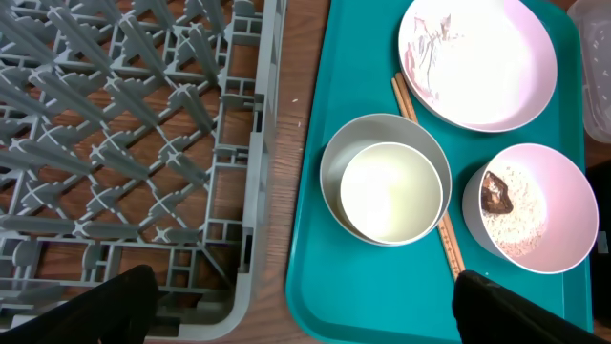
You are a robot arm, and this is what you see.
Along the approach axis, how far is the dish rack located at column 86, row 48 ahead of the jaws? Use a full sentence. Looking down the gripper's axis, the fingertips are behind the dish rack by 0.210 m.
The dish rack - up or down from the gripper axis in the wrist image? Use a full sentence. In my own camera frame, to point at the dish rack I have to go up.
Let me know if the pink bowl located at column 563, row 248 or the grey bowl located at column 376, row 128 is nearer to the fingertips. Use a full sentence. Measured against the pink bowl located at column 563, row 248 and the grey bowl located at column 376, row 128, the gripper tips sit closer to the grey bowl.
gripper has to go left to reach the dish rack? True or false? true
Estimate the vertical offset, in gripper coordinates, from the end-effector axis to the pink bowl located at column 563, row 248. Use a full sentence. The up/down move of the end effector in its own frame that lines it up with the pink bowl located at column 563, row 248 is 0.123 m down.
